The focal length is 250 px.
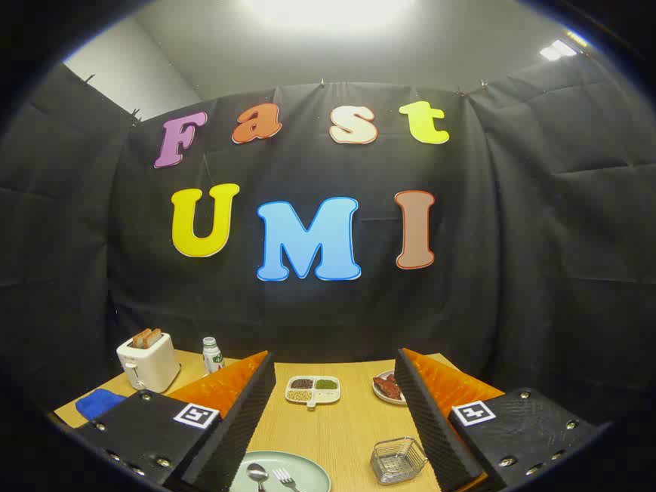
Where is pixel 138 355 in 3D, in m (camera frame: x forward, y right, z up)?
(0.490, -0.557, -0.356)

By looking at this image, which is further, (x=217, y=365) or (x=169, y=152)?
(x=169, y=152)

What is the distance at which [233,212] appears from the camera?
87.6 cm

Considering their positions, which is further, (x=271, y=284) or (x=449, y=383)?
(x=271, y=284)

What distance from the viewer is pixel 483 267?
0.753 metres

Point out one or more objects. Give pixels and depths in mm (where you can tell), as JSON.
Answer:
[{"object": "plate", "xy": [310, 470]}, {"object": "counter", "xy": [348, 436], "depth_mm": 402}]

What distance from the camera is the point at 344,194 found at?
2.744ft

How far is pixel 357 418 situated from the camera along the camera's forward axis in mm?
480

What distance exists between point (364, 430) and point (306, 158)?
0.988 metres

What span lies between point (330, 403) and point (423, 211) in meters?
0.766

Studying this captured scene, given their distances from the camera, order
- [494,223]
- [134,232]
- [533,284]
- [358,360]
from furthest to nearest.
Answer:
[134,232]
[358,360]
[494,223]
[533,284]

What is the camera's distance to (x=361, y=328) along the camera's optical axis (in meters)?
0.825

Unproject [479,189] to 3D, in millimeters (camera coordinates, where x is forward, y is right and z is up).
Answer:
(765, 553, 247)

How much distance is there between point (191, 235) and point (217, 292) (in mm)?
285

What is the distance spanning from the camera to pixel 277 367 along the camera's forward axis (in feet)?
2.669

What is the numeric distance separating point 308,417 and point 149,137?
1.589 m

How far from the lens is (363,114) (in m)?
0.860

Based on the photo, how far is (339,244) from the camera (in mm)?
822
